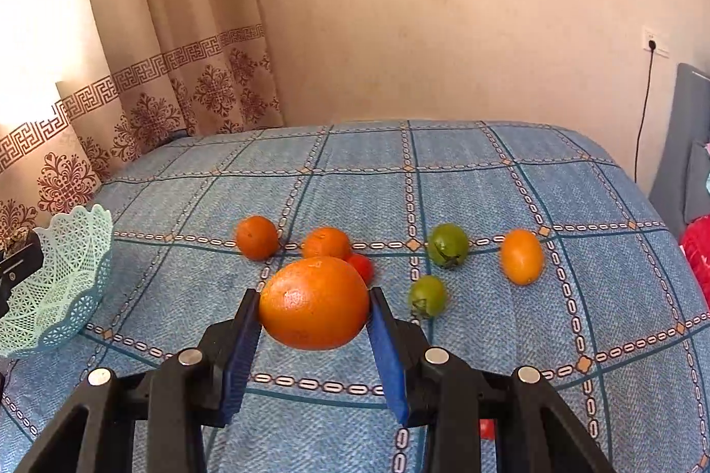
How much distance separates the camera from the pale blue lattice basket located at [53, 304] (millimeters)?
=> Around 256 mm.
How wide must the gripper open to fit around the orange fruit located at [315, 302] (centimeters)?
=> The orange fruit located at [315, 302]: about 3.7 cm.
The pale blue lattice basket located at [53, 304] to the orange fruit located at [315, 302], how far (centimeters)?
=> Looks like 34.2 cm.
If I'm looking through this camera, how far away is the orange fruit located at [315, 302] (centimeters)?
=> Maybe 9.7 cm.
